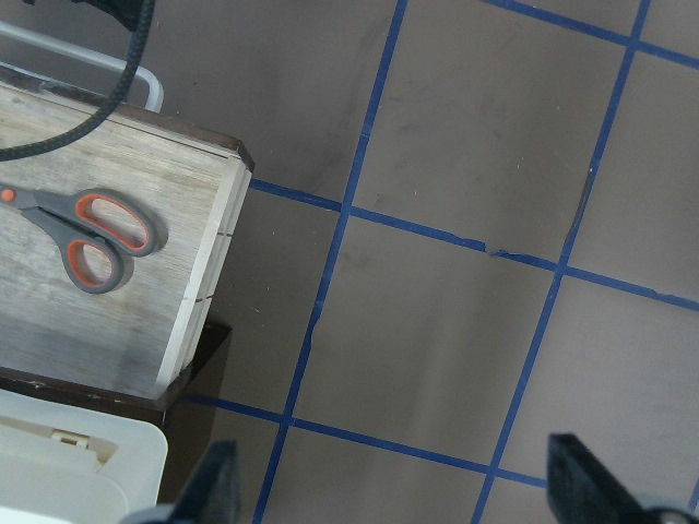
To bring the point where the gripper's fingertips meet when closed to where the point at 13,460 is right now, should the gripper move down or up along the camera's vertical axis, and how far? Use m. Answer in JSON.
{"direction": "down", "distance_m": 0.047}

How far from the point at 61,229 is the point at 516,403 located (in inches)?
18.77

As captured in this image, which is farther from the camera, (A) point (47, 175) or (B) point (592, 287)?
(B) point (592, 287)

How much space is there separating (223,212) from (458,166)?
26.5cm

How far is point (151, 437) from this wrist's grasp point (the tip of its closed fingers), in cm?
22.1

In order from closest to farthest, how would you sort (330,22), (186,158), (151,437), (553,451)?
1. (553,451)
2. (151,437)
3. (186,158)
4. (330,22)

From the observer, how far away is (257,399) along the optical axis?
55.2 centimetres

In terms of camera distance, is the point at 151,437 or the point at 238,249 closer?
the point at 151,437

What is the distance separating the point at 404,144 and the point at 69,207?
12.30 inches

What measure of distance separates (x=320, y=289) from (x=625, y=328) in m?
0.335

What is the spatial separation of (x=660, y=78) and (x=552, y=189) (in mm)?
157

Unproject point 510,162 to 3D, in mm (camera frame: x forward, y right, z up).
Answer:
(526, 166, 106)

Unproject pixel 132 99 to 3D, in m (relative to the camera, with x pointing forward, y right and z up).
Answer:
(0.508, -0.219, 0.165)

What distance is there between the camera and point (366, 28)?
50.5 centimetres

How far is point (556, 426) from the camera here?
56.6 cm

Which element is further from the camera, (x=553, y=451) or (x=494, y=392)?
(x=494, y=392)

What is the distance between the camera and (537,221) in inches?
21.07

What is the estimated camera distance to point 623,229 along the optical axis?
53.9 centimetres

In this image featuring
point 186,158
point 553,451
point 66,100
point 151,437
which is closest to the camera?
point 553,451

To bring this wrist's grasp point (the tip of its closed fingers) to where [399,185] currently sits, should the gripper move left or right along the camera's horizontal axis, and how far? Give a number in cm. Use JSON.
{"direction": "right", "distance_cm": 3.8}

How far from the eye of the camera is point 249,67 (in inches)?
19.94

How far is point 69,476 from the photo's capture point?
0.269 meters

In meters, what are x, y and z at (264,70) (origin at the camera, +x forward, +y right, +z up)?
(0.507, -0.086, 0.194)

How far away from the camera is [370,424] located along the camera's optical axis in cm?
55.9

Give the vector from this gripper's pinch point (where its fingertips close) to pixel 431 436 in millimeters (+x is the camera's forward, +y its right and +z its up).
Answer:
(403, 78, -134)

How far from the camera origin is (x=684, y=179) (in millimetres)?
534

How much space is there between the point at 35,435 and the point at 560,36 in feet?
1.835
